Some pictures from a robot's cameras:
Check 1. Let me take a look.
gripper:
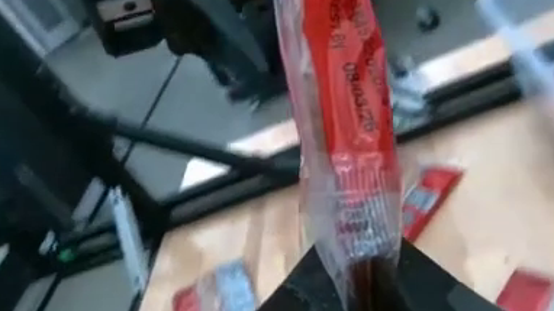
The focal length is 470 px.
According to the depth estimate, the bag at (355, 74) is 97 mm from the camera.
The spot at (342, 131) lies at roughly 93 mm from the camera.
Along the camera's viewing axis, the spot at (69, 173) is 722 mm out.
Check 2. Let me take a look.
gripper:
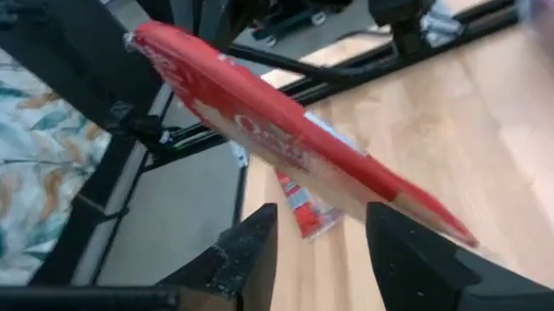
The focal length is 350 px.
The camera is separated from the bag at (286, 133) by 128 mm.
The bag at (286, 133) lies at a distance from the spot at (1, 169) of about 2315 mm.
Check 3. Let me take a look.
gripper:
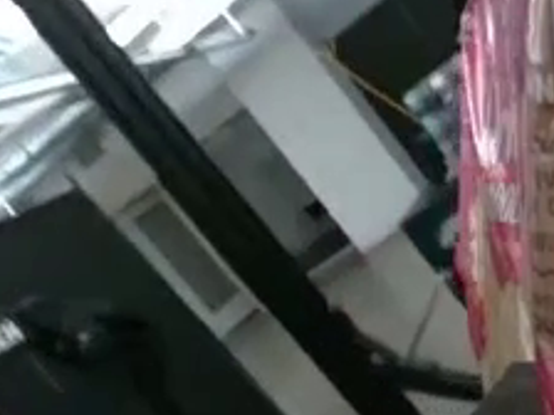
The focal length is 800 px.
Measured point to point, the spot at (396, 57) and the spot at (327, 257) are 1575 mm apart.
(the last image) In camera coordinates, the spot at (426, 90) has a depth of 2683 mm.
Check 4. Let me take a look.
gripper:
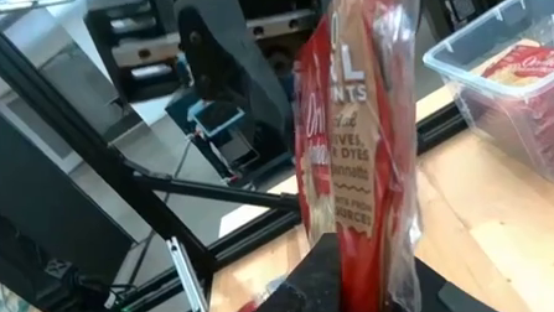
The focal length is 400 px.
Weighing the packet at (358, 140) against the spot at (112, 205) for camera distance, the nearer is the packet at (358, 140).
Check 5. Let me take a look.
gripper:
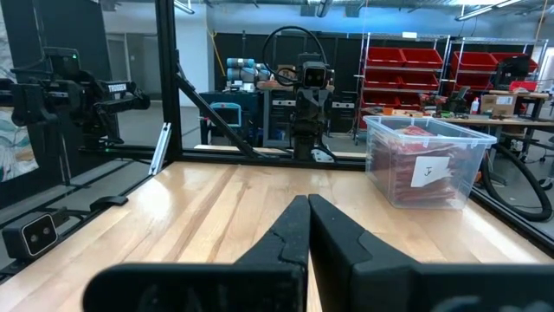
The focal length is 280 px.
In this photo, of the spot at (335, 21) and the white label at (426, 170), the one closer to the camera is the white label at (426, 170).
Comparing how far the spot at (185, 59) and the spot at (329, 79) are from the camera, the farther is the spot at (185, 59).
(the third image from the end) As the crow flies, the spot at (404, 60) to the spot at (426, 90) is 2112 mm.
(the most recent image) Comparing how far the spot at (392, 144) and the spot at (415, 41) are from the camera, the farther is the spot at (415, 41).
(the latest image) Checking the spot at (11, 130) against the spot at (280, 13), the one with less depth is the spot at (11, 130).
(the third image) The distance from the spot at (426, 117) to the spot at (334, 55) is 2365 mm.
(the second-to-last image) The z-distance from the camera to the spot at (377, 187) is 72 mm.
